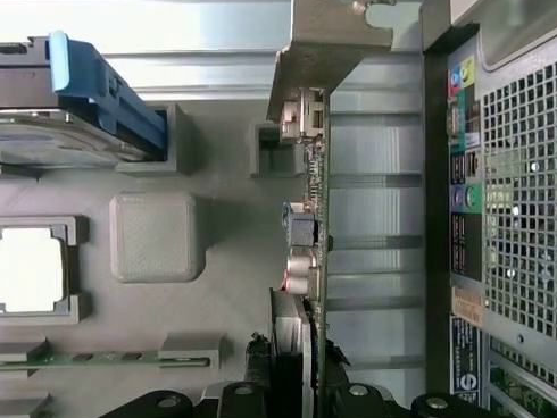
Q1. Tell me by how much the point at (456, 15) is farther from the camera than the point at (290, 336).
A. 0.10 metres
B. 0.19 metres
A1. A. 0.10 metres

Q2. Length of the straight line joining the point at (290, 336) and the point at (522, 1)?
A. 0.20 metres
B. 0.43 metres
A2. A. 0.20 metres

Q3. I need the actual distance from the point at (490, 114) to the point at (517, 331), not the on-screen one.
A. 0.05 metres
B. 0.11 metres
A3. B. 0.11 metres

Q4. Depth reading at the point at (490, 114)?
A. 0.23 metres
B. 0.10 metres
C. 0.02 metres
D. 0.05 metres
A4. A. 0.23 metres

